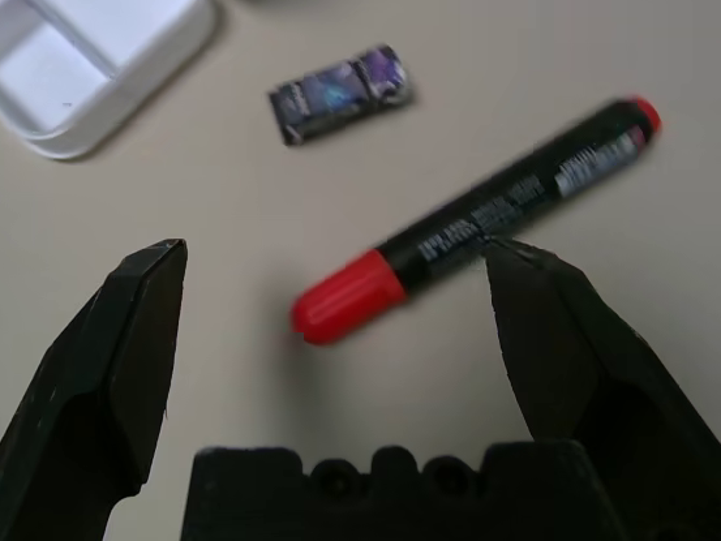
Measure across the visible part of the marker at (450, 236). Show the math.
Physical span ≈ 12.4 cm
Opposite edges: (297, 330), (656, 111)
Apparent span = √((656 - 297)² + (330 - 111)²) = 421 px
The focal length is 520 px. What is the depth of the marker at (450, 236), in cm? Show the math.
Distance from the camera = focal length × physical span / apparent span = 520 × 12.4 / 421 = 15.3 cm
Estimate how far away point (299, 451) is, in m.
0.145
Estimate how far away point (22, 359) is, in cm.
16.4
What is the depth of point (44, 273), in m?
0.171
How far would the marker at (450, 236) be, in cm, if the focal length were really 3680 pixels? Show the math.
Distance from the camera = focal length × physical span / apparent span = 3680 × 12.4 / 421 = 108.4 cm
